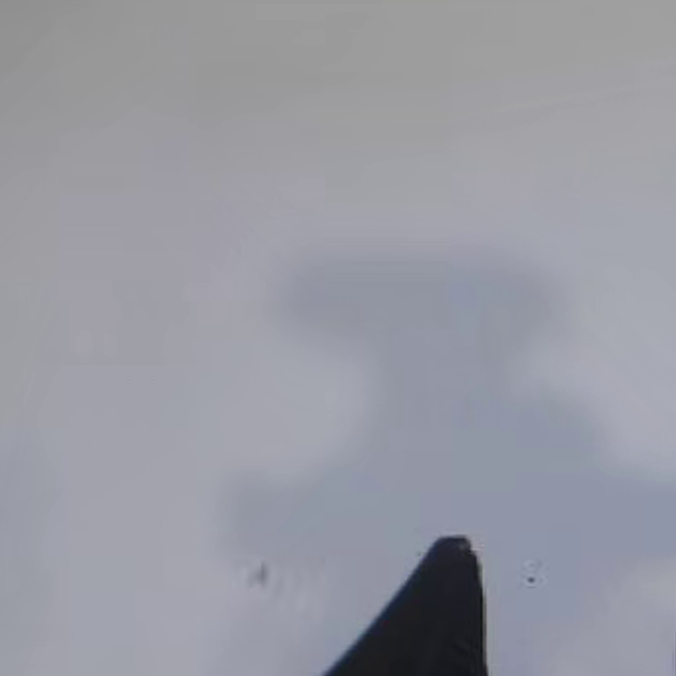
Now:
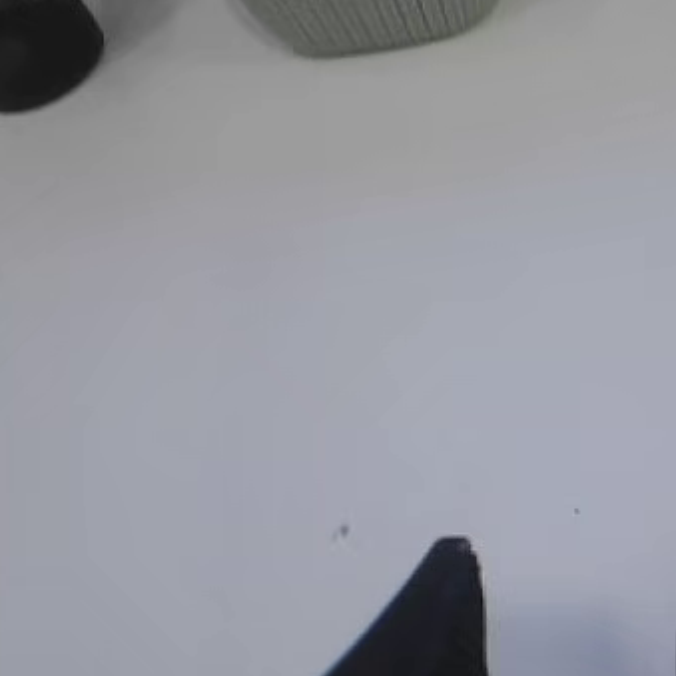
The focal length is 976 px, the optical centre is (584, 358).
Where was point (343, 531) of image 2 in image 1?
[263, 574]
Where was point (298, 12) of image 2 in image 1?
out of view
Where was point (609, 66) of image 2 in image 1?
[609, 0]
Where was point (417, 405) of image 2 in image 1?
[359, 432]
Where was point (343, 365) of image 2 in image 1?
[273, 372]
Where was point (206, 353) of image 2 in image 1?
[109, 338]
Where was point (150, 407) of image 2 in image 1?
[43, 401]
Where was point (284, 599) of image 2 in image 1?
[201, 654]
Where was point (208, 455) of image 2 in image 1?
[113, 469]
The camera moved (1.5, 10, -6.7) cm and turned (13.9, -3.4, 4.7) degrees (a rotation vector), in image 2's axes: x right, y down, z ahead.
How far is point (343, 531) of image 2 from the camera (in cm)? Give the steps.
In image 1: (263, 574)
Lens distortion: small
Corrected for the turn = (263, 574) rotated by (-13.9, 3.4, -4.7) degrees = (330, 862)
Shift in y = 862 - 531 = 331 px
Pixels from centre = 862 - 358 = 504 px
Depth = (focal length * move down - pixels from centre * move ahead) / shift = (976 * 10 - 504 * (-6.7)) / 331 = (9760 - (-3376.8)) / 331 = 13136.8 / 331 = 39.7 cm
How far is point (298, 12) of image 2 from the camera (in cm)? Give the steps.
In image 1: out of view, so can't triangulate
Estimated depth ≈ 48.7 cm
